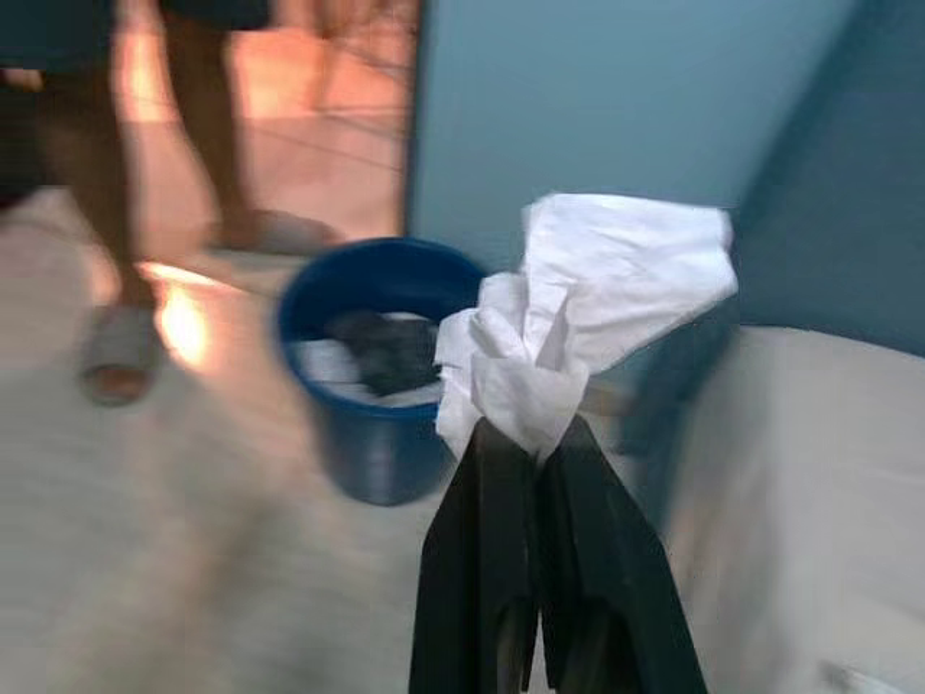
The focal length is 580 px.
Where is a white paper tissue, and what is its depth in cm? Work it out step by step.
Position in the image: (617, 271)
Opposite edges: (436, 421), (682, 205)
Size in pixels = √((682 − 436)² + (421 − 205)²) = 327 px
True size ≈ 5.5 cm
Distance from the camera = focal length × true size ÷ size in pixels = 580 × 5.5 ÷ 327 = 9.8 cm
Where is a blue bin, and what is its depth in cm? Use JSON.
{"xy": [370, 470], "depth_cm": 73.6}
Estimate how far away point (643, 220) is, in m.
0.097
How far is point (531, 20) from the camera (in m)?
0.562
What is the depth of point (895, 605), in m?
0.350
